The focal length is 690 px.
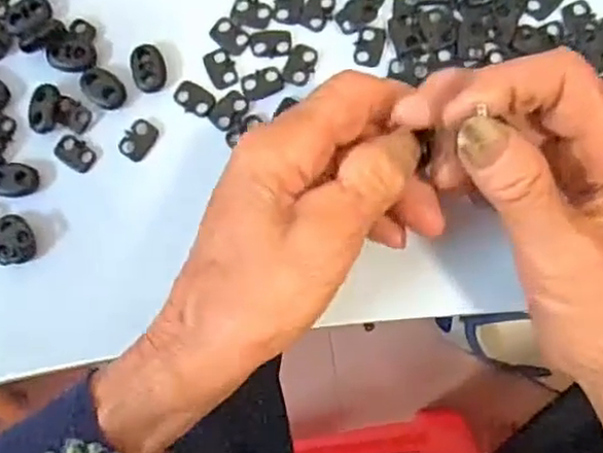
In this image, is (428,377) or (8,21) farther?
(428,377)

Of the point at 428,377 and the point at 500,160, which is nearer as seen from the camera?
the point at 500,160

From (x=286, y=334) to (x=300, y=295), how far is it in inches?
0.55

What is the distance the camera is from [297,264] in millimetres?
224

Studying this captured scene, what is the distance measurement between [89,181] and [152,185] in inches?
1.11

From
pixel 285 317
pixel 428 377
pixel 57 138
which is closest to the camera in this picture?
pixel 285 317

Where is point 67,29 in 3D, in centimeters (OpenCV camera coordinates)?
(-10.6, -8.8, 32.2)

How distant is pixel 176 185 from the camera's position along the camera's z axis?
12.32 inches

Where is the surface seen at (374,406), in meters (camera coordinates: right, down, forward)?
(0.103, 0.258, 0.964)

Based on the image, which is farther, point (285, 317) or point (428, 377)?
point (428, 377)

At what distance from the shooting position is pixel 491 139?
0.745 feet

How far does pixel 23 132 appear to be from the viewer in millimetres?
316

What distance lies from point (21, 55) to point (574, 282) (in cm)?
25.5

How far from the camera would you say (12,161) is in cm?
31.2

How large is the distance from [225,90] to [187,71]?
20mm

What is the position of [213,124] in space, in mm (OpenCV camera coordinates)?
(-40, -45, 314)

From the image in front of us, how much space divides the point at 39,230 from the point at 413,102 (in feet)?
0.57

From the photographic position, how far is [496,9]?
12.25 inches

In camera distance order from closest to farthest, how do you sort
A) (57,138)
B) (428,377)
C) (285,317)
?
(285,317) < (57,138) < (428,377)

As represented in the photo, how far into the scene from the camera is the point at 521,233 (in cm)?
23.1

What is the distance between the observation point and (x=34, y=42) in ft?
1.05

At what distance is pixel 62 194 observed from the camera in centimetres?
30.9

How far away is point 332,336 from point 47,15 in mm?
729
